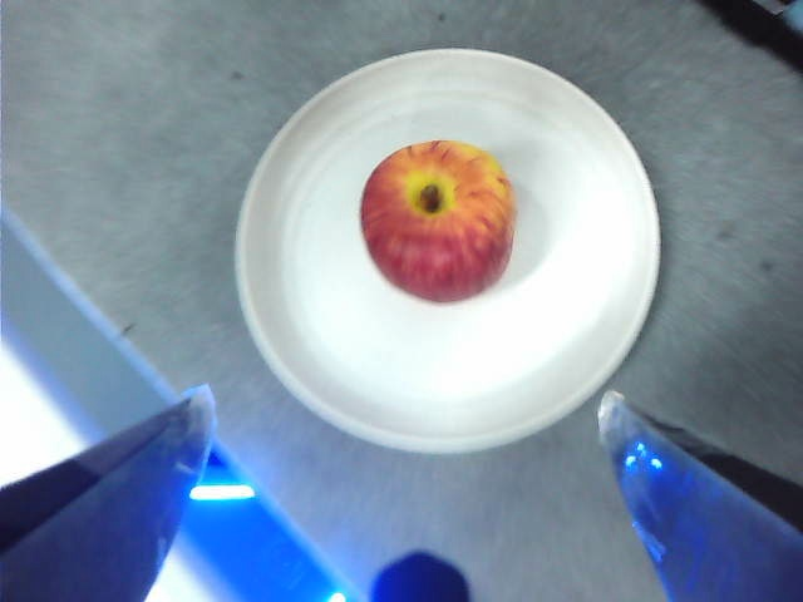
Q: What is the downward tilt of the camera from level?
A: 77°
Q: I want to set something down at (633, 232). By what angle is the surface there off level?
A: 36°
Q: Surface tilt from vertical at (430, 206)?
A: 85°
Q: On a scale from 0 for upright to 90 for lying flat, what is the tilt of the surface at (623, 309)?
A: 47°
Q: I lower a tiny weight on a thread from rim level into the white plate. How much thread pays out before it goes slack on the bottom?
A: 1.9 cm
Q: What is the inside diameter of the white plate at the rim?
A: 19.0 cm
